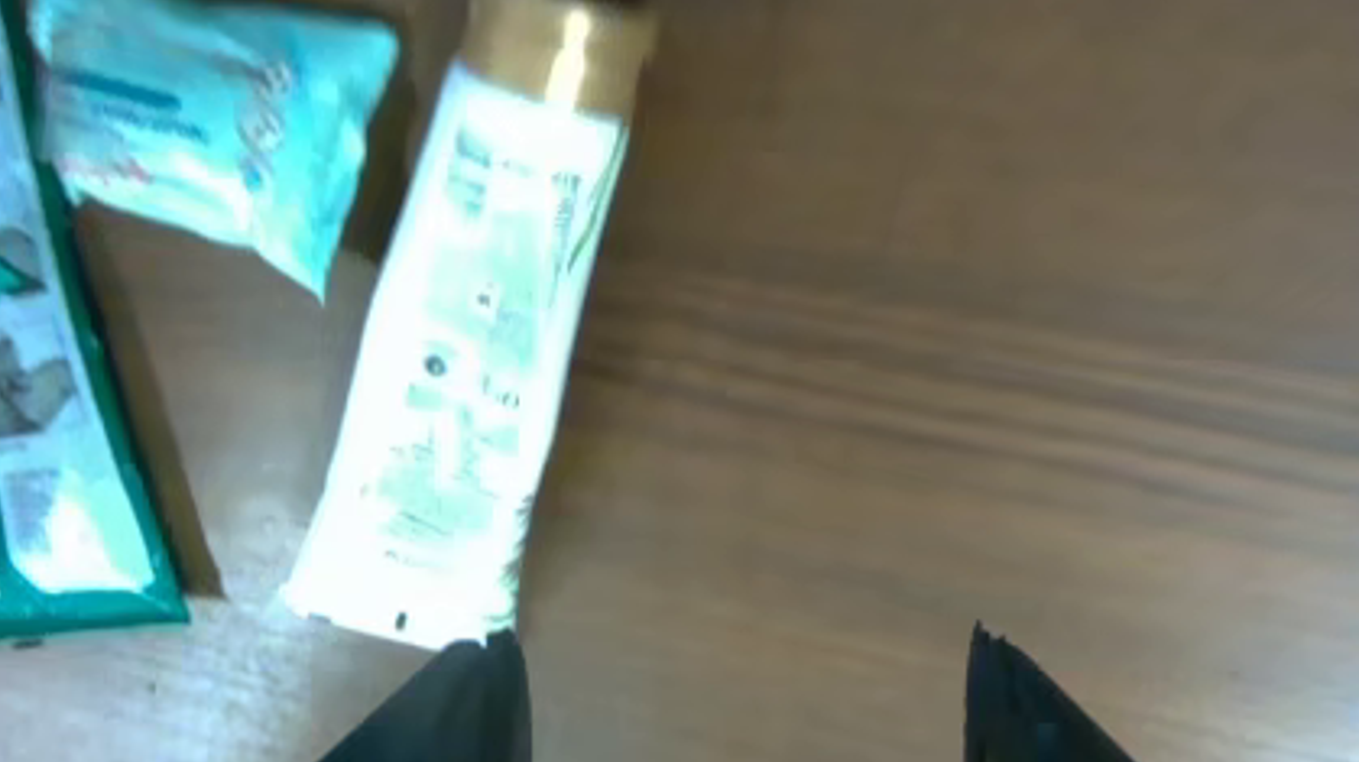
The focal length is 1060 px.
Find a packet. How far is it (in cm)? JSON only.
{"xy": [212, 95], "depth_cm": 31.0}
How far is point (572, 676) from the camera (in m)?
0.34
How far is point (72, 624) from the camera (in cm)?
39.3
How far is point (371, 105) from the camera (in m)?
0.32
